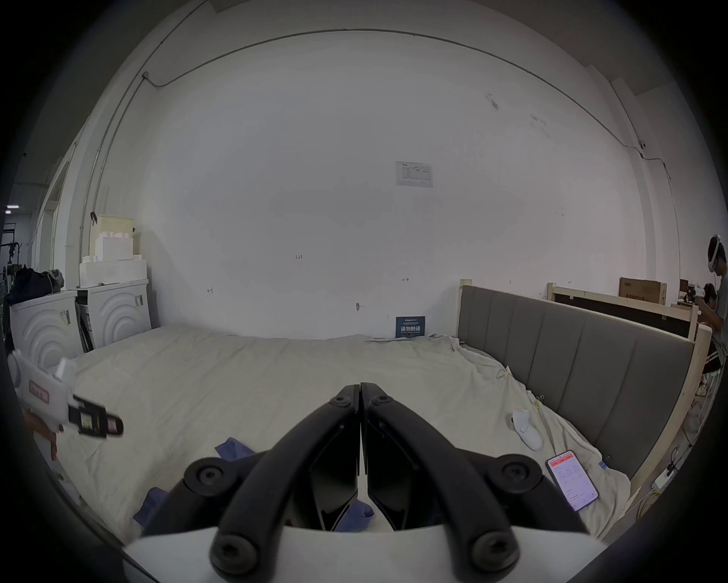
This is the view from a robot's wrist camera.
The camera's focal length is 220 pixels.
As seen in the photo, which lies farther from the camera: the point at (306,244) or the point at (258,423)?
That's the point at (306,244).
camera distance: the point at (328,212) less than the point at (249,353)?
nope
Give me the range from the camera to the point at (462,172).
Approximately 1141 millimeters.
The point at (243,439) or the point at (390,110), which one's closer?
The point at (243,439) is the nearer one.
